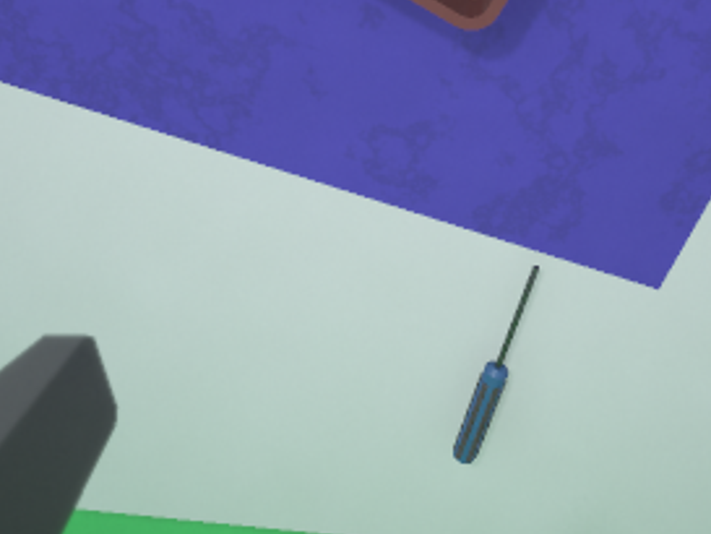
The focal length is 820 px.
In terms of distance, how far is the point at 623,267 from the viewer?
1.345ft

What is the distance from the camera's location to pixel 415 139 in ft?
1.282

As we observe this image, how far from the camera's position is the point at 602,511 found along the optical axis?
52.2 centimetres

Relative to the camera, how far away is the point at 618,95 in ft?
1.169

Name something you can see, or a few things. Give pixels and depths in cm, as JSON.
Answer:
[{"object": "screwdriver", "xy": [488, 392], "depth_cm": 45.9}]

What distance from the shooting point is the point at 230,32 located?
1.239 ft

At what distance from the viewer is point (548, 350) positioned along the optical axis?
1.484 feet

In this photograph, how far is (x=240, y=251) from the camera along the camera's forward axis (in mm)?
451

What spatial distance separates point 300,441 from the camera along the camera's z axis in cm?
53.0
